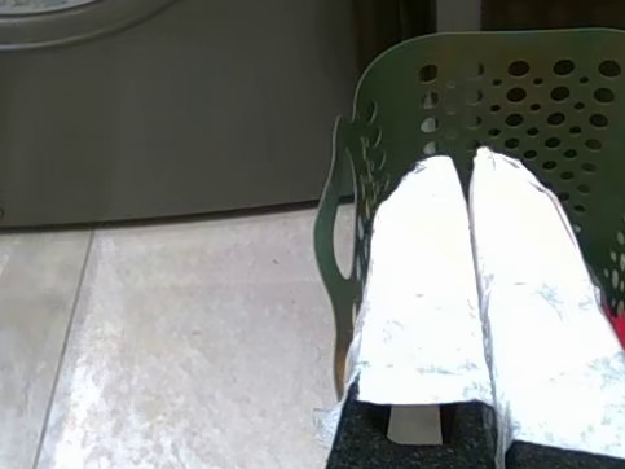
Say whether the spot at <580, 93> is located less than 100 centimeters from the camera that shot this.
Yes.
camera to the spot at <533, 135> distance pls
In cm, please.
80.0 centimeters.
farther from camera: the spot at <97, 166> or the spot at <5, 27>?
The spot at <97, 166>.
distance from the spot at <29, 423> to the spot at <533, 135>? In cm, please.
59.9 centimeters.
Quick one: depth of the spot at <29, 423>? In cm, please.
91.6 centimeters.
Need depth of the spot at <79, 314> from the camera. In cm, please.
98.6 centimeters.
